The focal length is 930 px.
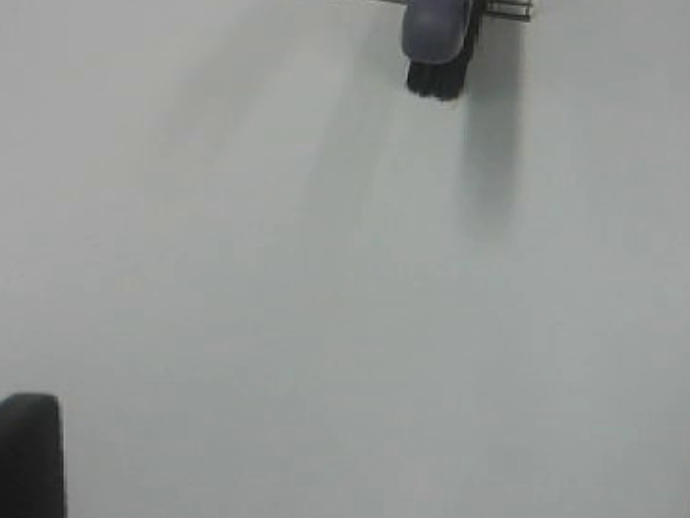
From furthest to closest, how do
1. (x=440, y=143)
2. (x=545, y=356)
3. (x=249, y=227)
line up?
(x=440, y=143) → (x=249, y=227) → (x=545, y=356)

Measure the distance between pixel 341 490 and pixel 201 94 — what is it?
272 millimetres

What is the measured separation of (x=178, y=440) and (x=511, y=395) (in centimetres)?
15.0

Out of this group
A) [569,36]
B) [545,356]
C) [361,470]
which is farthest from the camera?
[569,36]

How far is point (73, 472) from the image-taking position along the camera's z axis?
1.312ft

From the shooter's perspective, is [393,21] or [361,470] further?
[393,21]

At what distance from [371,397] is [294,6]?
315mm

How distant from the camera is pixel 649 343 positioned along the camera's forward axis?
1.486 ft

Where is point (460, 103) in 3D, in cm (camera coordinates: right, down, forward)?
(7.1, -9.6, 56.9)

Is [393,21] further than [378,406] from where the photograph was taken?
Yes

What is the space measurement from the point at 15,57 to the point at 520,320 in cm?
35.0

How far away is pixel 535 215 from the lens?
19.98 inches

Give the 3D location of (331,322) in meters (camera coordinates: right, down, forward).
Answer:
(-0.006, 0.031, 0.455)

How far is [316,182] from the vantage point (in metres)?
0.52

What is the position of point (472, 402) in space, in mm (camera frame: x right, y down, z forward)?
(58, 65, 427)

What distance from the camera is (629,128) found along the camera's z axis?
0.56 metres

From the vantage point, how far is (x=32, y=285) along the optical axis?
1.523 feet

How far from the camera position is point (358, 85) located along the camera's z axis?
57.8cm

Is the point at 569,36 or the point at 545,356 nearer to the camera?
the point at 545,356

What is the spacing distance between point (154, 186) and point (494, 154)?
19.4cm

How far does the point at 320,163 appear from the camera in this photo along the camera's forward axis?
53.0cm

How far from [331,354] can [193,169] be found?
146 millimetres

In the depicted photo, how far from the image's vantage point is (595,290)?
0.47 meters
